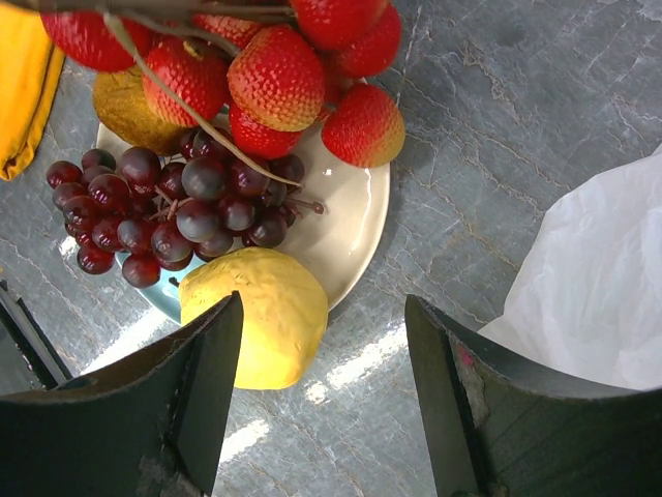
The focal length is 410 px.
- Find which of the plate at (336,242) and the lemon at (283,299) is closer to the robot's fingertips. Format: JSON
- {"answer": "lemon"}
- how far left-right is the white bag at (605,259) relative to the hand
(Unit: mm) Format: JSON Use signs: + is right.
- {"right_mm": 93}
